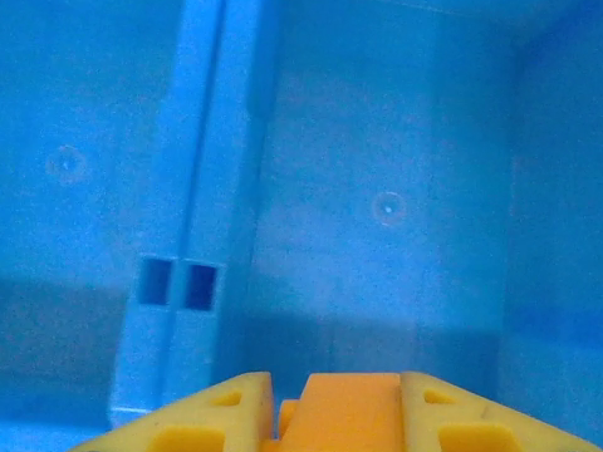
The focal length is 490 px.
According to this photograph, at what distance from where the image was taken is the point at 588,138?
0.614 ft

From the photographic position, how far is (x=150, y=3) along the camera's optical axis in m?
0.24

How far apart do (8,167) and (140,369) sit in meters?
0.16

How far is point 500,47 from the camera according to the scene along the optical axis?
252 mm

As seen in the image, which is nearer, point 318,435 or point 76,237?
point 318,435

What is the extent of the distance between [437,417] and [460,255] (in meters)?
0.18

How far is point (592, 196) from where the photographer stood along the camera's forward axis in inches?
7.11

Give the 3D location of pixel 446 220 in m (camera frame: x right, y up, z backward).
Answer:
(0.072, 0.003, -0.240)

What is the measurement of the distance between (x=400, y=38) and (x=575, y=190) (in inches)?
4.62

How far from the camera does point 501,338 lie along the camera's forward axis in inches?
9.22

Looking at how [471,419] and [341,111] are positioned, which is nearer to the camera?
[471,419]

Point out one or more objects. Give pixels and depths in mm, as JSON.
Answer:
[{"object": "orange-yellow lego", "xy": [339, 438], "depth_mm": 74}]

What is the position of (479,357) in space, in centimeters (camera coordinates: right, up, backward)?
(8.6, -6.3, -23.3)

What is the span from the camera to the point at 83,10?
0.782ft

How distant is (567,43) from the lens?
0.21m

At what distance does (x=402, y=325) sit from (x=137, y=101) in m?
0.17

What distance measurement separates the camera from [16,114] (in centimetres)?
23.0
